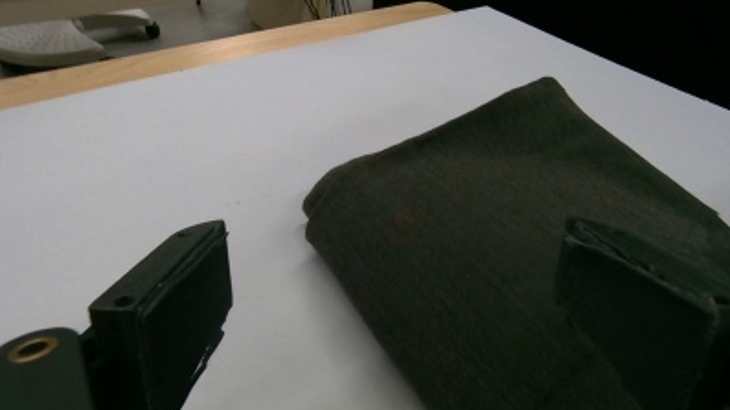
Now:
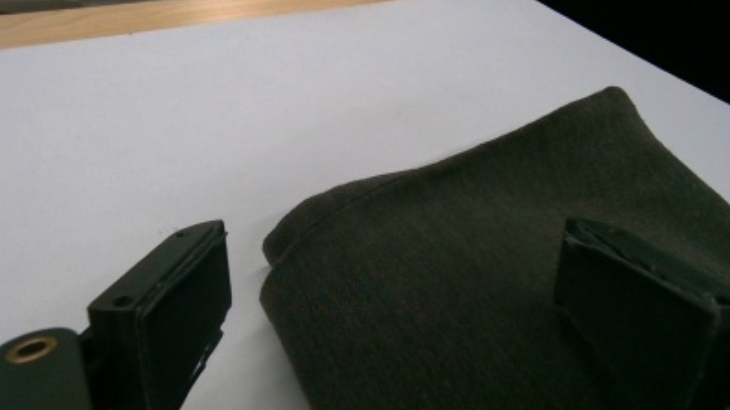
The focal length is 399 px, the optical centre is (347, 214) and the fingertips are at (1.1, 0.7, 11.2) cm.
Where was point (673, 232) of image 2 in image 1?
[594, 173]
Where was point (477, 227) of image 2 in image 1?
[448, 172]
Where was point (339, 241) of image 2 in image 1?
[357, 186]
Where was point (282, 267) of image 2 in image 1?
[321, 208]
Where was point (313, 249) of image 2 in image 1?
[340, 193]
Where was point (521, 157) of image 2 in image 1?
[478, 128]
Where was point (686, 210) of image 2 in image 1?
[603, 158]
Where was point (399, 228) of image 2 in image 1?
[396, 176]
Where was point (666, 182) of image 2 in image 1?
[587, 140]
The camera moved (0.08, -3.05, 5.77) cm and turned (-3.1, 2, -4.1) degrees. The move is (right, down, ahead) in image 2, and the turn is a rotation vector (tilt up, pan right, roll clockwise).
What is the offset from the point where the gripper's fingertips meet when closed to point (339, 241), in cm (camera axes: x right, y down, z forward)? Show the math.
Match in image 1: (357, 186)
Lens distortion: small
With the camera's turn undone = (357, 186) rotated by (3.1, -2, 4.1) degrees = (346, 165)
Shift in y = 165 − 241 = -76 px
Pixels from centre = 165 − 214 = -49 px
Depth = (focal length × move down − pixels from centre × move ahead) / shift = (399 × (-3.05) − (-49) × 5.77) / (-76) = (-1216.95 − (-282.73)) / (-76) = -934.22 / (-76) = 12.3 cm
Right of the camera = (x − centre x) × depth / focal length = (339 − 347) × 12.3 / 399 = -0.2 cm
Down from the camera = (y − centre y) × depth / focal length = (241 − 214) × 12.3 / 399 = 0.8 cm
From the fingertips = (right, down, depth) − fingertips = (-0.2, 0.8, 12.3) − (1.1, 0.7, 11.2) = (-1.3, 0.1, 1.1) cm
Would the fingertips close on that exact spot? maybe
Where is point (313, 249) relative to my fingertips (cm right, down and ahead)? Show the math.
Match in image 1: (340, 193)
Lens distortion: small
With the camera's turn undone = (340, 193) rotated by (3.1, -2, 4.1) degrees = (328, 170)
Shift in y = 170 − 249 = -79 px
Pixels from centre = 170 − 214 = -44 px
Depth = (focal length × move down − pixels from centre × move ahead) / shift = (399 × (-3.05) − (-44) × 5.77) / (-79) = (-1216.95 − (-253.88)) / (-79) = -963.07 / (-79) = 12.2 cm
Right of the camera = (x − centre x) × depth / focal length = (313 − 347) × 12.2 / 399 = -1.0 cm
Down from the camera = (y − centre y) × depth / focal length = (249 − 214) × 12.2 / 399 = 1.1 cm
From the fingertips = (right, down, depth) − fingertips = (-1.0, 1.1, 12.2) − (1.1, 0.7, 11.2) = (-2.1, 0.4, 1.0) cm
Would the fingertips close on that exact spot? maybe
